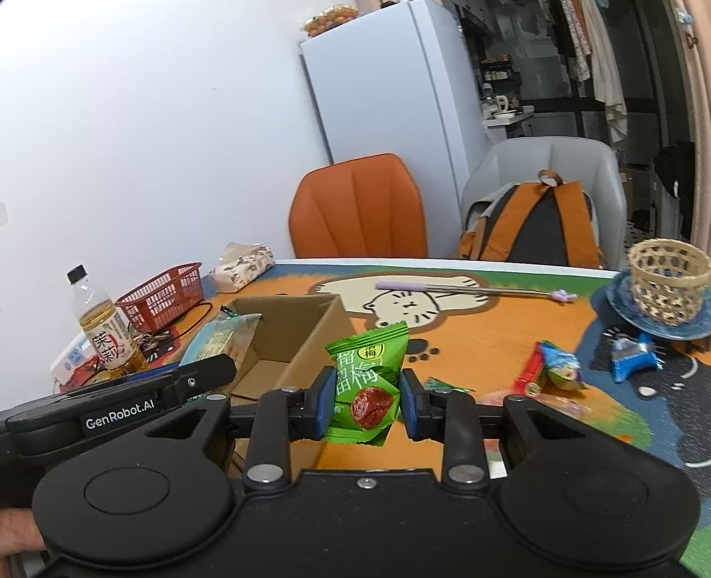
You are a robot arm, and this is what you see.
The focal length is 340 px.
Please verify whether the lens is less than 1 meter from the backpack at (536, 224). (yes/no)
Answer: yes
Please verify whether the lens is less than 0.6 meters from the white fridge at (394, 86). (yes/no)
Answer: no
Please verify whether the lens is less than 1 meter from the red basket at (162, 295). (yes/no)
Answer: yes
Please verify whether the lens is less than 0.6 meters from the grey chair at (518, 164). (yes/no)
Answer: no
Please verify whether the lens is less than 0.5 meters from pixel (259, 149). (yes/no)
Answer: no
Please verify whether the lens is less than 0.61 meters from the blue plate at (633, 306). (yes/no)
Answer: yes
